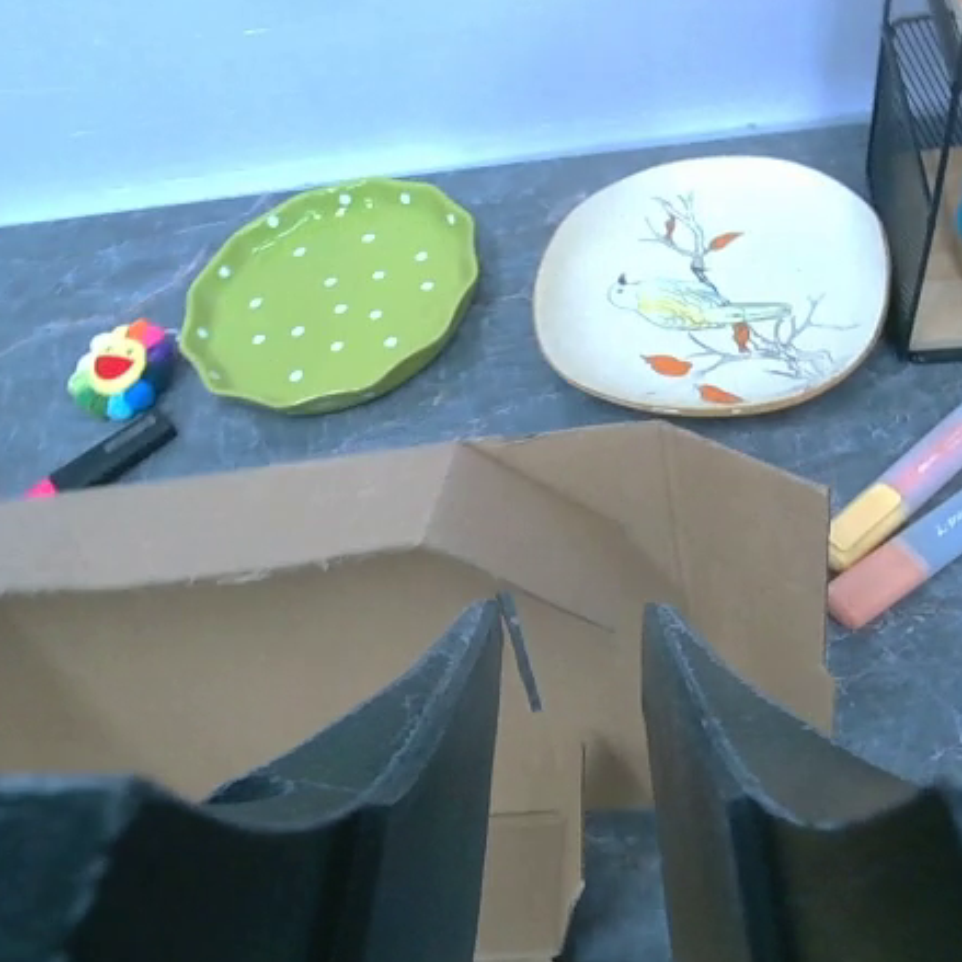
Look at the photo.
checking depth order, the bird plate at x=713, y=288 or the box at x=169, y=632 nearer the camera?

The box.

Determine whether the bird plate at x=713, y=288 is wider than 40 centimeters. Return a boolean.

False

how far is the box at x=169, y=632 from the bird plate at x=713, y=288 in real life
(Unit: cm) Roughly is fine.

33 centimeters.

